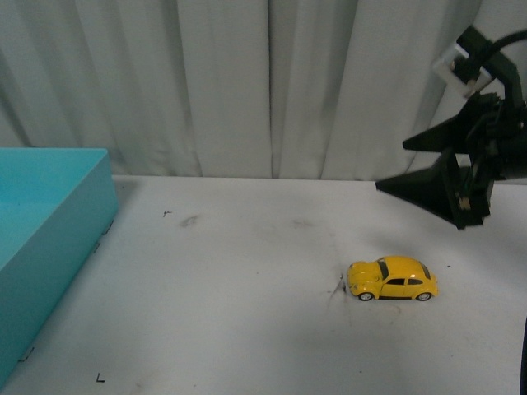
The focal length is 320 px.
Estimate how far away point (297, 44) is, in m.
0.425
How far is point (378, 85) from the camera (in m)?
0.451
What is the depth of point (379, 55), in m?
0.427
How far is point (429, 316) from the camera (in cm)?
37.3
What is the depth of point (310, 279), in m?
0.414
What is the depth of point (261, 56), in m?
0.449
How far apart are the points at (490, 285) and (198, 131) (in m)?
0.466
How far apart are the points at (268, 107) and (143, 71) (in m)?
0.189
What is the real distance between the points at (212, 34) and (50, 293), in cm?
38.0
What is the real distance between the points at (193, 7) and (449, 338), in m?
0.484
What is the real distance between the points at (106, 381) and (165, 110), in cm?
36.5
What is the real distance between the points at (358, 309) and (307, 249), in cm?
13.1
